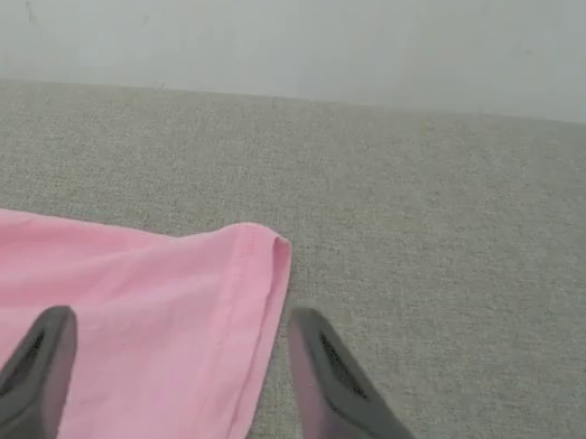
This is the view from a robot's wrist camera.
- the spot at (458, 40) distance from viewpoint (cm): 50.0
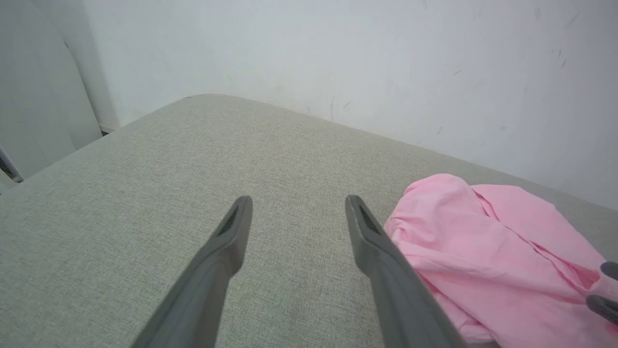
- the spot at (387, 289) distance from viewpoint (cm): 6.5
